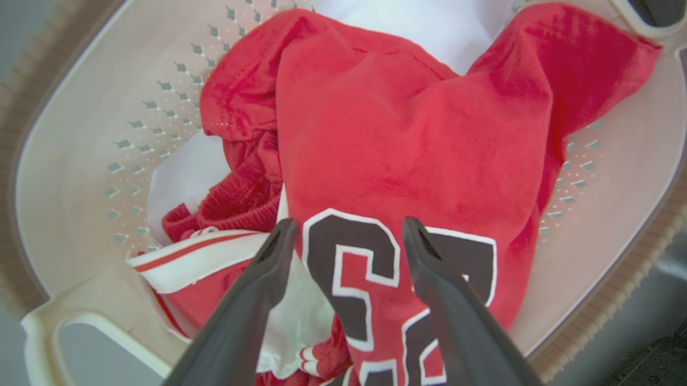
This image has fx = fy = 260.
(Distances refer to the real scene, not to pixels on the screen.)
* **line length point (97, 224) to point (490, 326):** 18 cm
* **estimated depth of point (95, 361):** 11 cm
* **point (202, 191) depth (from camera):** 18 cm
